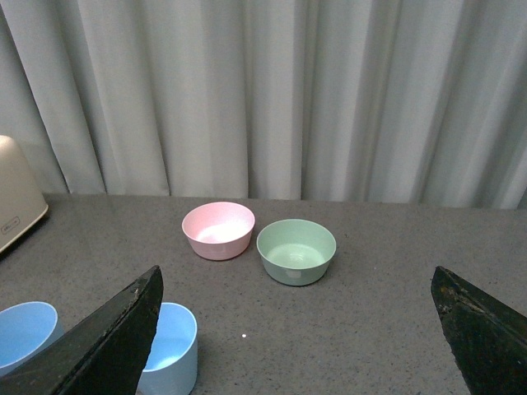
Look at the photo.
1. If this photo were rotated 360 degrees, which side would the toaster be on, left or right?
left
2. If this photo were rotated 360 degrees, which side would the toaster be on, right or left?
left
